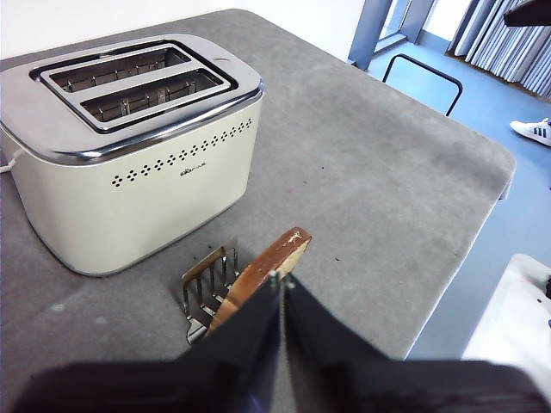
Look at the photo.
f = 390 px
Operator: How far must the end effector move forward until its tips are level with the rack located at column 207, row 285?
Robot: 273 millimetres
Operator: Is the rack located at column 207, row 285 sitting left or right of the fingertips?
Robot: left
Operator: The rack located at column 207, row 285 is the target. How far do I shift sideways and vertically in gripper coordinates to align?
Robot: 85 millimetres left, then 169 millimetres down
